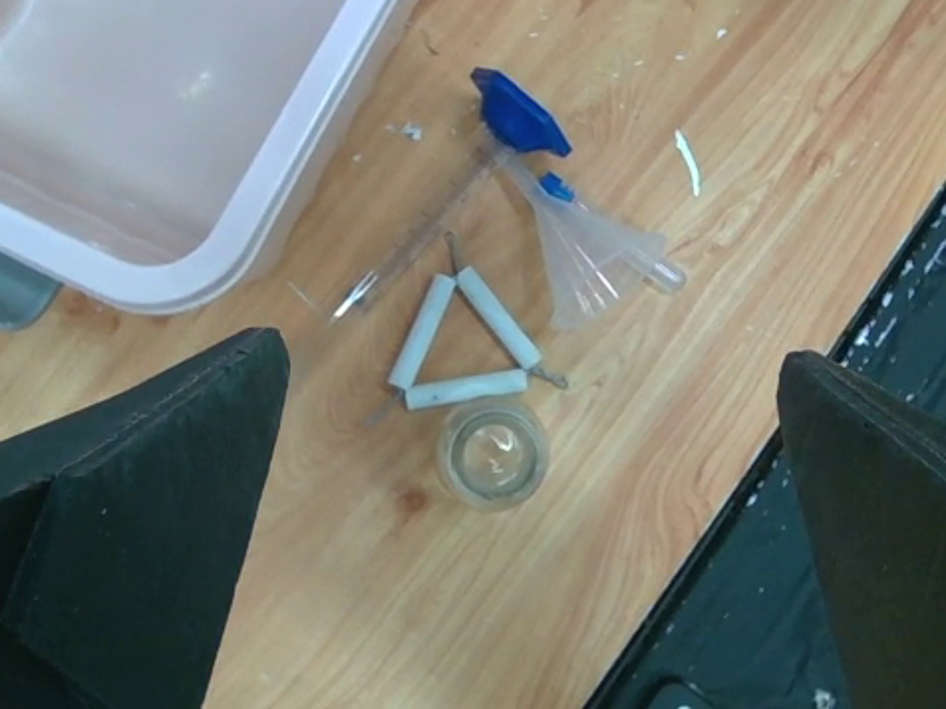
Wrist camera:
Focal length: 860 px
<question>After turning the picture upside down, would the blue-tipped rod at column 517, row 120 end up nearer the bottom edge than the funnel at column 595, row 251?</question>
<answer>yes</answer>
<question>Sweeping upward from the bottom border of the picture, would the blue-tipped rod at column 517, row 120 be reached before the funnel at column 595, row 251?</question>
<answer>no</answer>
